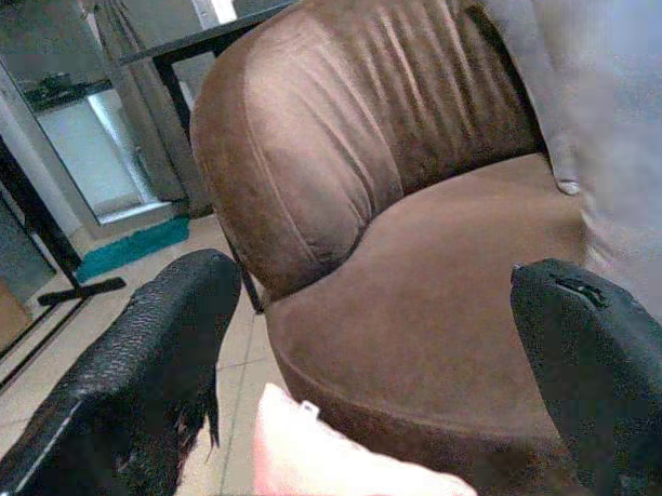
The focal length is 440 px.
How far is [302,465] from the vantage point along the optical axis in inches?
17.03

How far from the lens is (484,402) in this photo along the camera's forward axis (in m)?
0.37

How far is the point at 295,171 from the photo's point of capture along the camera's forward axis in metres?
0.56

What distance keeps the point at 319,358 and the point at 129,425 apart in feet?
1.42

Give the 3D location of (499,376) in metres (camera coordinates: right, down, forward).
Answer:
(0.145, 0.111, 0.376)

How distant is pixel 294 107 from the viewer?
60.6 cm

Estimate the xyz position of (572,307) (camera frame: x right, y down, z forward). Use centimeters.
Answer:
(4.3, 1.1, 7.7)

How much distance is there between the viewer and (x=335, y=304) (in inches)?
20.60

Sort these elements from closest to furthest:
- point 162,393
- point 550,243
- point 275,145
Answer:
point 162,393 → point 550,243 → point 275,145

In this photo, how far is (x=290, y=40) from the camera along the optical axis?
26.54 inches

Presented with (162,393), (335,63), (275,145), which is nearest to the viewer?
(162,393)

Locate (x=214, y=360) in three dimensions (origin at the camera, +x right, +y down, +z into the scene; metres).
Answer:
(-0.023, 0.022, 0.087)

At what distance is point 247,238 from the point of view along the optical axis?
54.7 centimetres

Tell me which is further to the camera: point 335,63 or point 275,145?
point 335,63

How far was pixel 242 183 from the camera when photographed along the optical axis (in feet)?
1.74

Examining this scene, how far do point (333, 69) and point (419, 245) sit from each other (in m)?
0.33

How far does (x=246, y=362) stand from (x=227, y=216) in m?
0.65

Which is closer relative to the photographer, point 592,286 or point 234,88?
point 592,286

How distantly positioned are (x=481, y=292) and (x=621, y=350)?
0.39 m

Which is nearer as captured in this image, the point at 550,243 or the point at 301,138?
the point at 550,243

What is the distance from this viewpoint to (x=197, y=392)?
7.8 centimetres

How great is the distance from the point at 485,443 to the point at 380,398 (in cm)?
9.9

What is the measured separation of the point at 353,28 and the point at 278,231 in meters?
0.40
